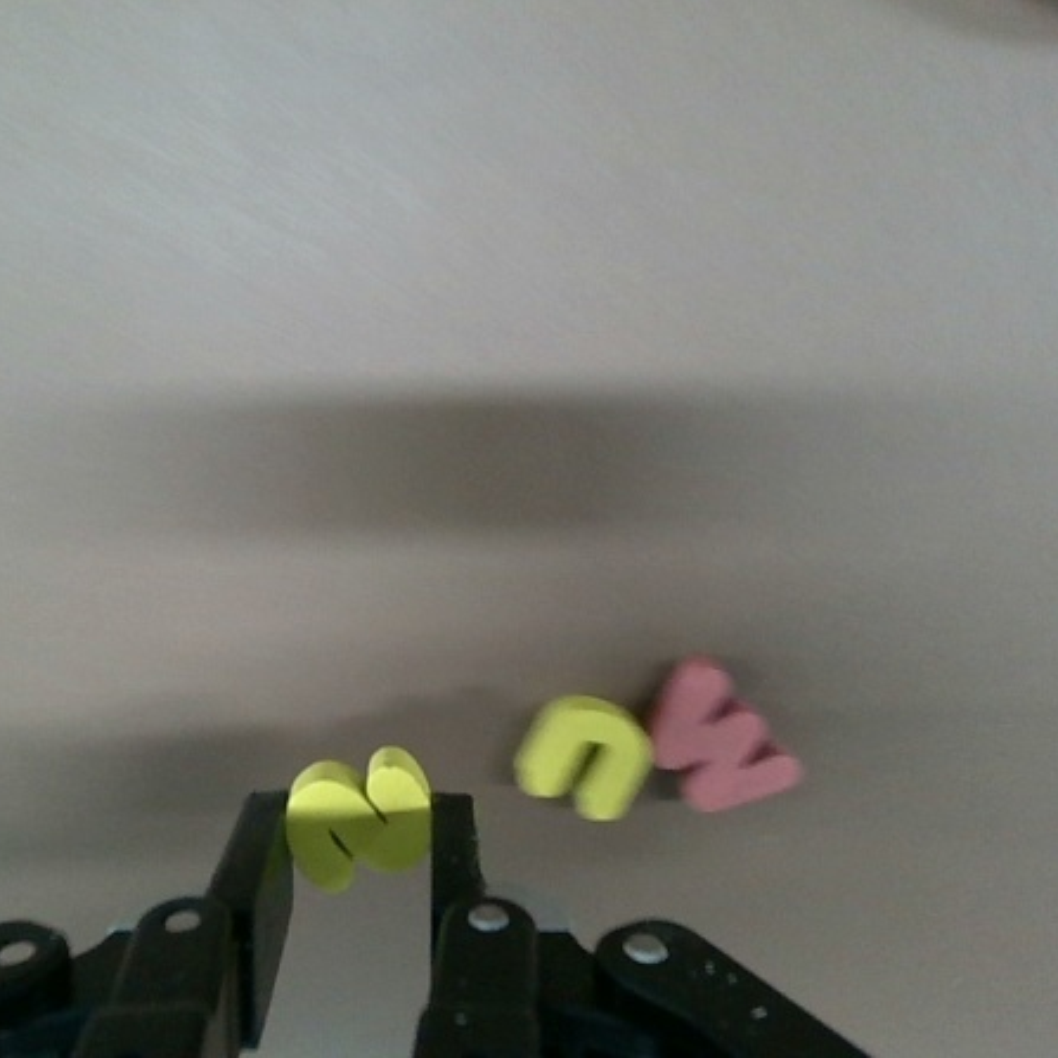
- I need the width of the yellow arch letter. Answer in centimeters.
- About 2.9cm.
- For this image, determine the depth of the yellow arch letter. Answer in centimeters.
- About 20.6cm.
